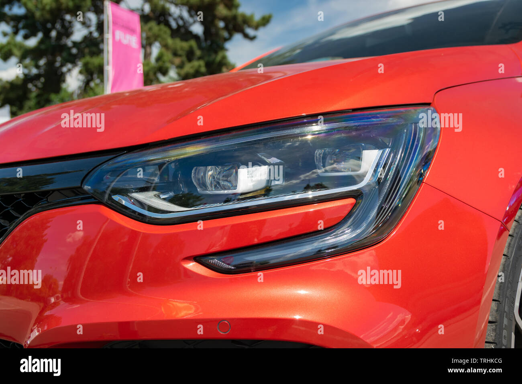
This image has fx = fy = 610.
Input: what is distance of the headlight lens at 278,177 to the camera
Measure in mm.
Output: 1031 millimetres
